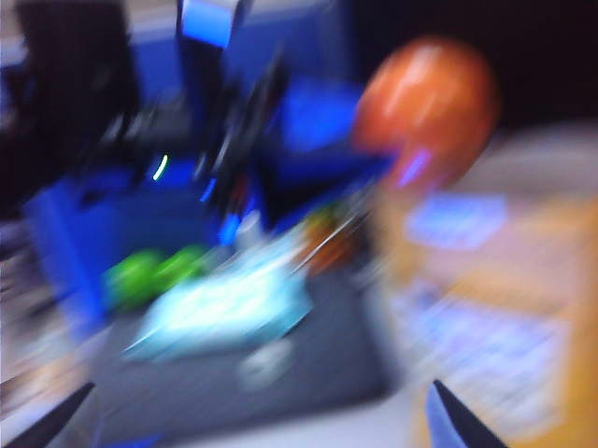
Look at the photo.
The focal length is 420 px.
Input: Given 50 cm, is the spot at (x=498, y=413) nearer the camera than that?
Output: yes
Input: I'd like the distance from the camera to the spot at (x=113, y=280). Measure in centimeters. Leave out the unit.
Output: 69.1
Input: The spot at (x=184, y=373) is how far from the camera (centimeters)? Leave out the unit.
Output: 56.1
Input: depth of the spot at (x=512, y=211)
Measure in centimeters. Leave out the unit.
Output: 24.6
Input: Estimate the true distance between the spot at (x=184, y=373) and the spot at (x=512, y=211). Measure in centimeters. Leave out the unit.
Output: 46.8
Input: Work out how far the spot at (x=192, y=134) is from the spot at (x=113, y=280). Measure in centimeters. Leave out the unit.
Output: 52.9
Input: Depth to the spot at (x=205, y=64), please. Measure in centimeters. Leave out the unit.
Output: 21.3
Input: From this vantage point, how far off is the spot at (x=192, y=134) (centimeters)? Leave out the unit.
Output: 24.5
